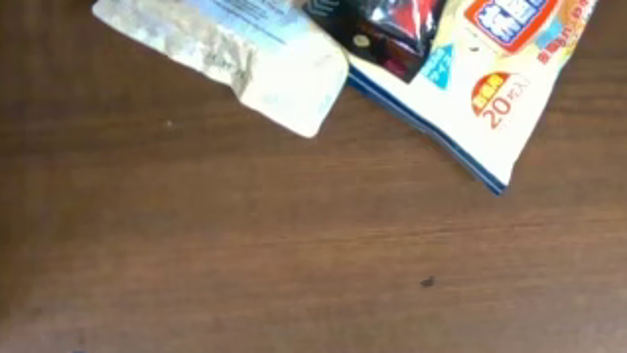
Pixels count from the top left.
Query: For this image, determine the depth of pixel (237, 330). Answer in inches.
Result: I'd estimate 15.8 in.
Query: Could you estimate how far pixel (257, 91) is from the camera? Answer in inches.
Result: It's roughly 16.1 in from the lens.
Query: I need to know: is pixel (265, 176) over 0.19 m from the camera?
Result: Yes
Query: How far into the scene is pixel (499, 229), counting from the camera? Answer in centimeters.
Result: The depth is 39.5 cm.
